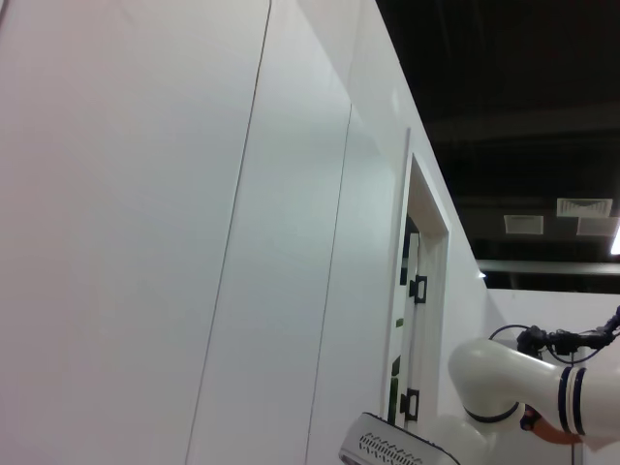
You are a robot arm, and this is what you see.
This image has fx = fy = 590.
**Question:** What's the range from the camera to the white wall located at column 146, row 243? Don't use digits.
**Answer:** sixty-three centimetres

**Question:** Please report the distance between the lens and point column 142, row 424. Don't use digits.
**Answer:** sixty-three centimetres

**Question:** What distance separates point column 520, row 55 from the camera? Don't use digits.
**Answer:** four hundred centimetres

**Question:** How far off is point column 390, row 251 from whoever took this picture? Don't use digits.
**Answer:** one hundred fifty-seven centimetres

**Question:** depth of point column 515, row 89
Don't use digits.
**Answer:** four hundred twenty-six centimetres

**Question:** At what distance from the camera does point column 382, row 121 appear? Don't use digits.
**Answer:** one hundred fifty-one centimetres

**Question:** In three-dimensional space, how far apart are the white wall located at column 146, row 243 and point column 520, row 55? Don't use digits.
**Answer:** three hundred ninety-three centimetres

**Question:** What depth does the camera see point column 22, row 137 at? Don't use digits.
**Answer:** forty-eight centimetres

